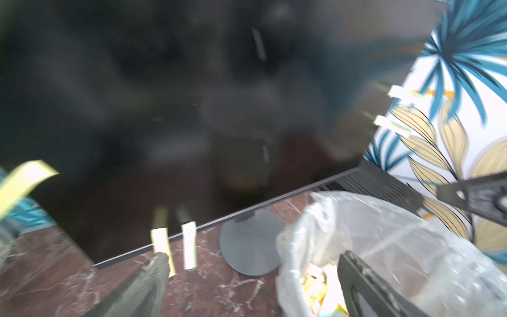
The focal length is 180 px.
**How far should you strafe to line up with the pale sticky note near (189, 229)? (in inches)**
4.5 inches to the left

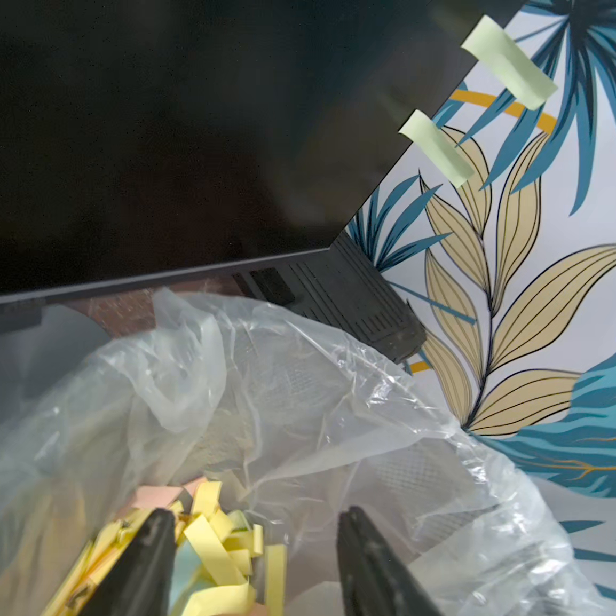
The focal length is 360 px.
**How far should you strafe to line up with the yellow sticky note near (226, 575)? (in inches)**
0.9 inches to the left

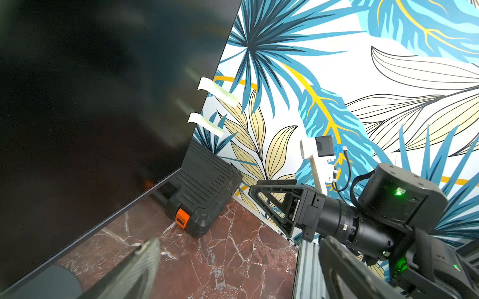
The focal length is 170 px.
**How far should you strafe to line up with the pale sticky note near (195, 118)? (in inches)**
3.2 inches to the left

